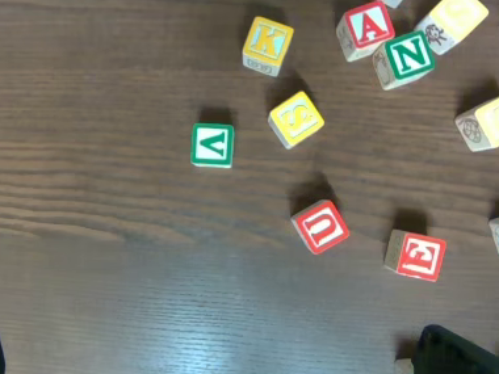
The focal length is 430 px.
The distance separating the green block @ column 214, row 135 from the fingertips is 24 cm.
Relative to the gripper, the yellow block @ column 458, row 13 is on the right.
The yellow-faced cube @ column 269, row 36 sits 27 cm from the gripper's fingertips.
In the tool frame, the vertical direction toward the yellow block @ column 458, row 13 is up.
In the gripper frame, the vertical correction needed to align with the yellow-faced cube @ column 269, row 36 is 4 cm up.
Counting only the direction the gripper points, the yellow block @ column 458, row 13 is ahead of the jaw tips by 26 cm.
